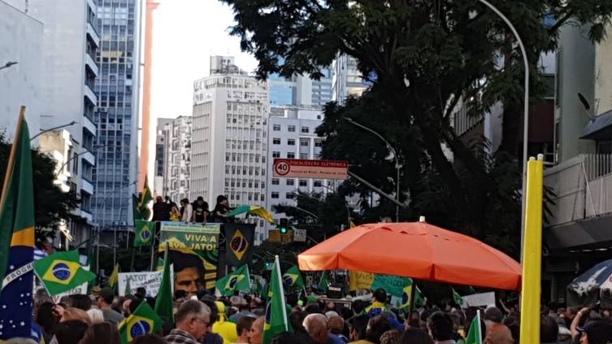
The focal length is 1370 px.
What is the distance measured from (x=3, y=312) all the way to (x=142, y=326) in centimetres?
344

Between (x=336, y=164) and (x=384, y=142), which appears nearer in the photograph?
(x=336, y=164)

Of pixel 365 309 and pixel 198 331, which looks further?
pixel 365 309

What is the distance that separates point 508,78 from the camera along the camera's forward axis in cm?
3183

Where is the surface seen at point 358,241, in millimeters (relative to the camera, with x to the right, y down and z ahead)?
(476, 630, 12349)

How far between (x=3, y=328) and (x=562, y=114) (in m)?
38.0

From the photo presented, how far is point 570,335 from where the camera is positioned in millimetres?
13097

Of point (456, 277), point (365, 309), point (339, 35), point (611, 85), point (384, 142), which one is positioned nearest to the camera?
point (456, 277)

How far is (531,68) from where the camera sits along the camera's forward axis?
32.3 meters

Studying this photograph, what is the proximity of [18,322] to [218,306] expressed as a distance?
6231 mm

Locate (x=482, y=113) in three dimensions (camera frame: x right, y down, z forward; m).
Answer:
(4.15, -1.38, 32.24)

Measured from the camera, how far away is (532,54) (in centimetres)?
3282

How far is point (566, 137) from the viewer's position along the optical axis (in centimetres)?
4427

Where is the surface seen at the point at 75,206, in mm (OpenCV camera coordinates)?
(-10003, 1520, 59578)

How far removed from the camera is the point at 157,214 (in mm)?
31681

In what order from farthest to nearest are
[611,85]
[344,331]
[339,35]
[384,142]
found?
1. [384,142]
2. [611,85]
3. [339,35]
4. [344,331]

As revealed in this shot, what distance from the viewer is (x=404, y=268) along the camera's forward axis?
11920 mm

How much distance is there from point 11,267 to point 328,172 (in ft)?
128

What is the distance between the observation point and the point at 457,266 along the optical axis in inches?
469

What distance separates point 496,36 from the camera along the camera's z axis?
3507 cm

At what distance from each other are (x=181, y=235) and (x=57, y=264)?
7.83 m

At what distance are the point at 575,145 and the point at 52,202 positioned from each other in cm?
2208
